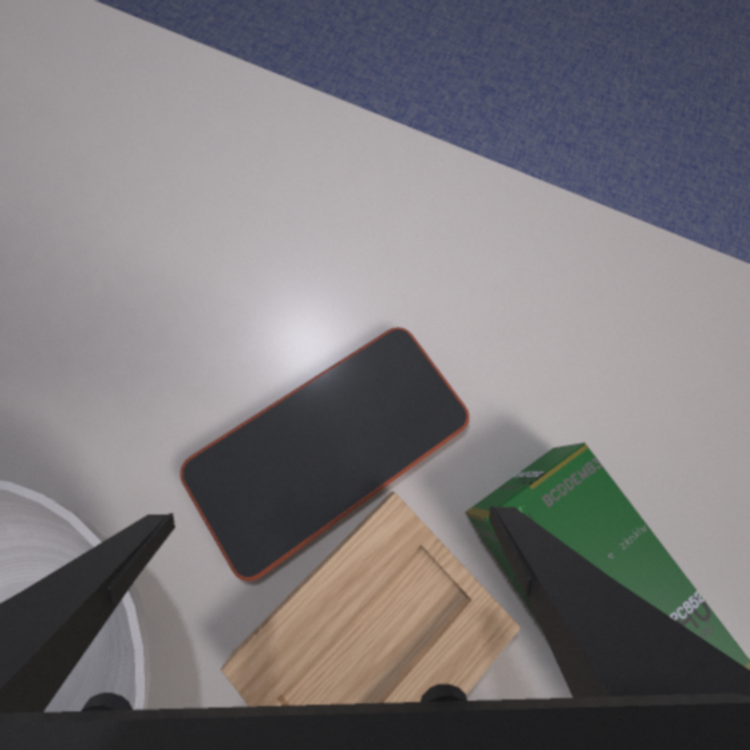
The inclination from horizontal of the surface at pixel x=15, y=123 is 0 degrees.
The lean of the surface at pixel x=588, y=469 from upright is 90 degrees.
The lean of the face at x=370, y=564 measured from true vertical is 90 degrees.
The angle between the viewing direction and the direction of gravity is 15 degrees.
